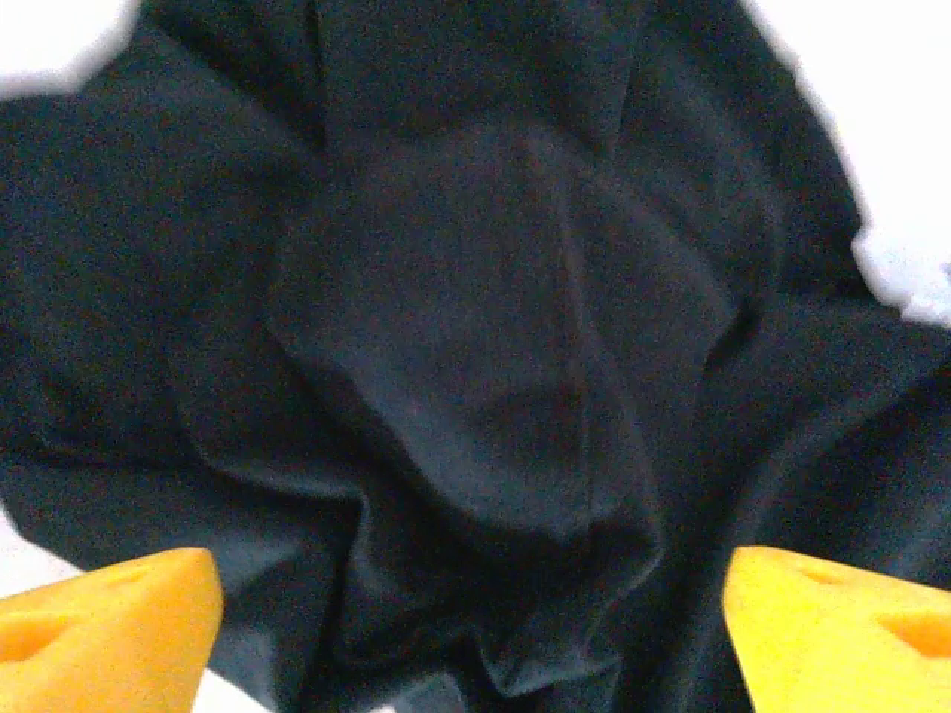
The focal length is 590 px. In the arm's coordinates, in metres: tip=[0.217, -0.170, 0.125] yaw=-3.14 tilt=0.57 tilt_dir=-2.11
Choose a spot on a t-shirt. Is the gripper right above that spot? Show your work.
T-shirt: pixel (491, 327)
Spot straight below the gripper: (384, 489)
Offset right in the image ~ 0.026 m
Offset up in the image ~ 0.046 m
Image right, in the arm's axes = (cos(yaw), sin(yaw)) = (cos(-3.14), sin(-3.14)) = (-1.000, -0.002)
Image up, in the arm's axes = (-sin(yaw), cos(yaw)) = (0.002, -1.000)
Move = offset right * image right + offset up * image up = 0.026 * (-1.000, -0.002) + 0.046 * (0.002, -1.000) = (-0.026, -0.046) m
Goal = tip + move = (0.217, -0.170) + (-0.026, -0.046) = (0.191, -0.216) m
Length of the move = sqrt((-0.026)**2 + (-0.046)**2) = 0.053 m
Lined up (within 0.02 m)? 0.053 >= 0.02, so no
